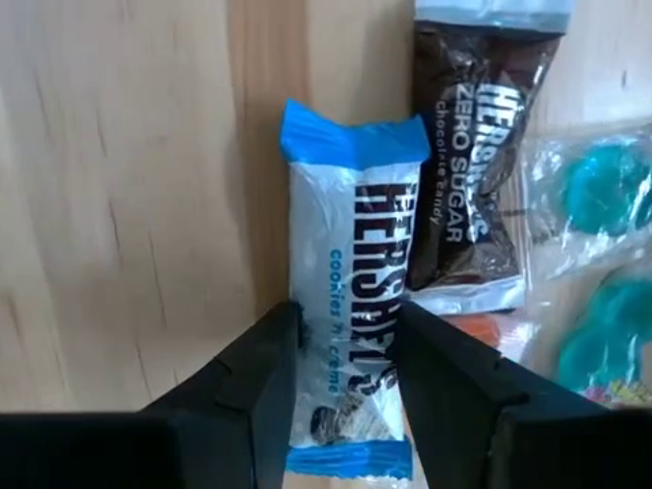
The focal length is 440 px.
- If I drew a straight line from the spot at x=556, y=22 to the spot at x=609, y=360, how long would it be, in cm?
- 9.0 cm
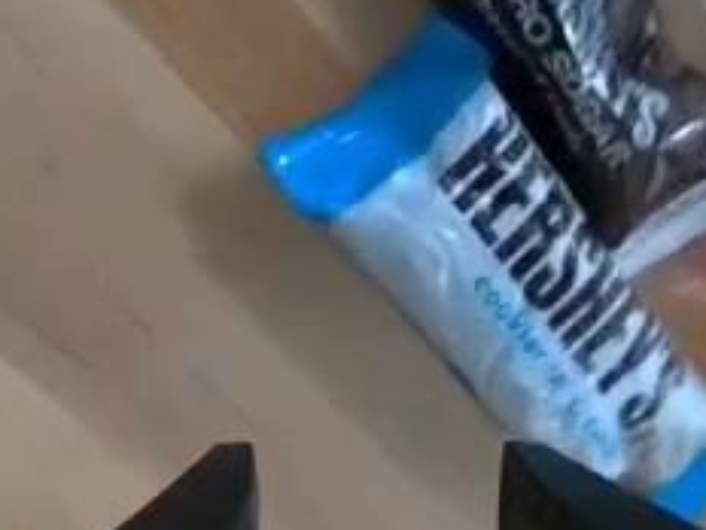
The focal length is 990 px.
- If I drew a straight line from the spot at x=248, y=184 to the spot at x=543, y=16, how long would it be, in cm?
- 4.4 cm
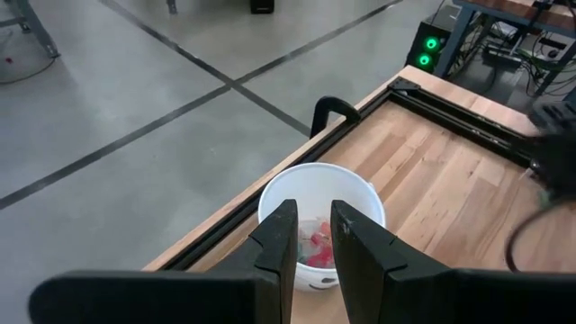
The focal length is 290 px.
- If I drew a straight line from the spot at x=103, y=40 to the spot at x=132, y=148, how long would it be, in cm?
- 152.9 cm
